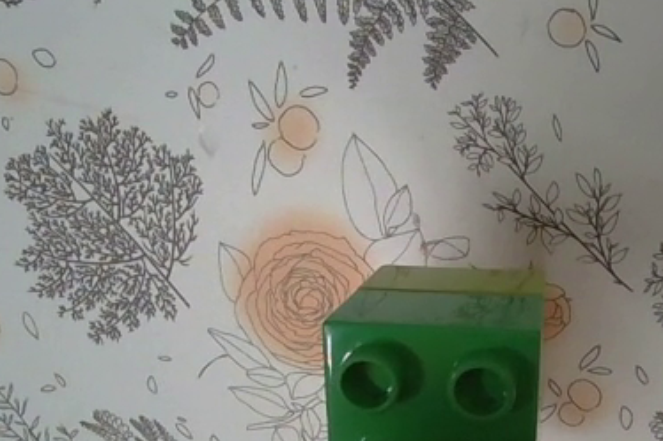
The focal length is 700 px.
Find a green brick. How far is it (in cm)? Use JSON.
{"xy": [429, 369], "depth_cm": 9.9}
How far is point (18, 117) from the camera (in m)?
0.182
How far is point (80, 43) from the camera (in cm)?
17.3
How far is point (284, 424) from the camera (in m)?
0.195
